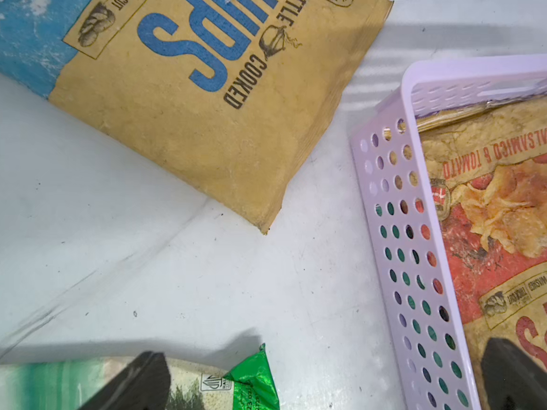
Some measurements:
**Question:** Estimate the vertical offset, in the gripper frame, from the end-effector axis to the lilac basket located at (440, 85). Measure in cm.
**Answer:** up by 5.1 cm

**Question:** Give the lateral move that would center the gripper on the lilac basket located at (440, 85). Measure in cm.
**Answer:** right by 8.0 cm

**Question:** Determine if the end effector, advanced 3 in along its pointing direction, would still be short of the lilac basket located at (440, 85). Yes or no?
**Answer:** yes

